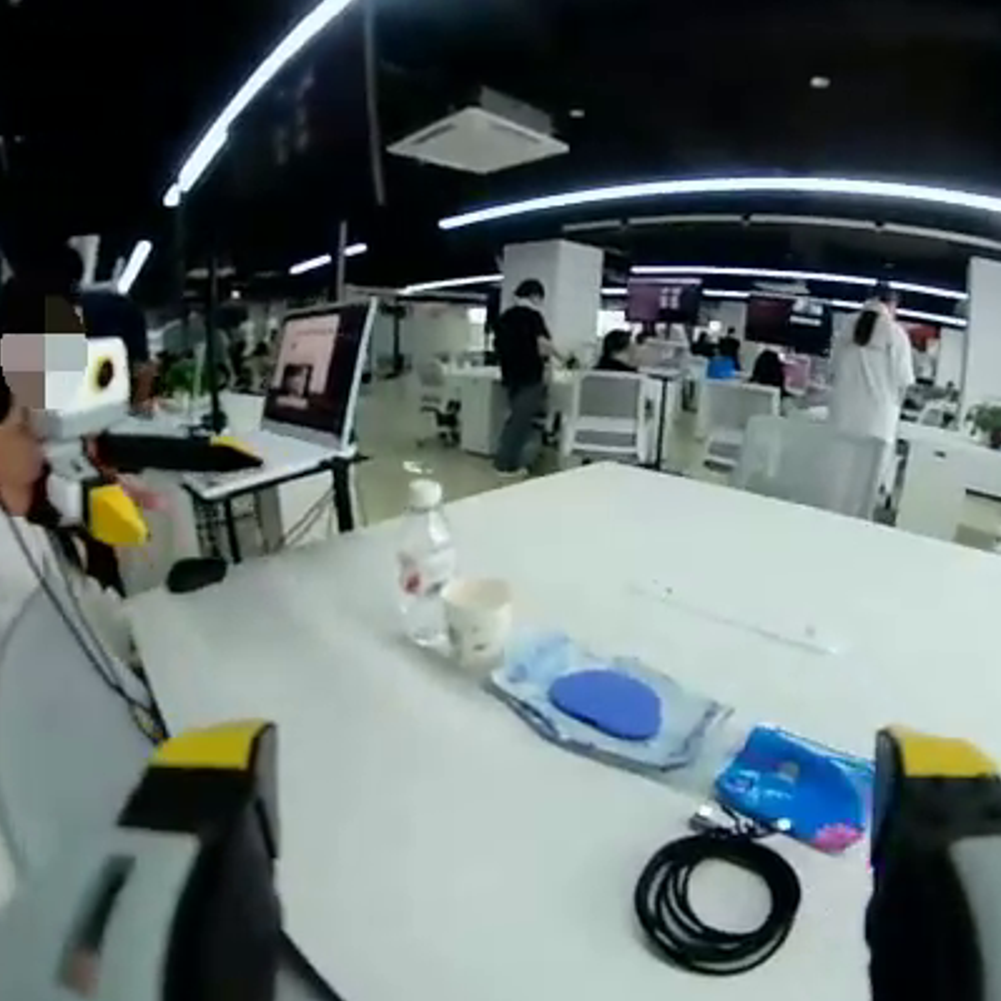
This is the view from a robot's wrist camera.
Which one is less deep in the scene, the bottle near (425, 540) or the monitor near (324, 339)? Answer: the bottle
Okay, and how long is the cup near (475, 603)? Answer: 3.6 in
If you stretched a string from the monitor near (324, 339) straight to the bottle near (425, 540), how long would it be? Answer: 20.5 in
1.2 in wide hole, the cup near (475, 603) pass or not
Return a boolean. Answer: false
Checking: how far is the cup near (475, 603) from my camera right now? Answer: 19.8 in
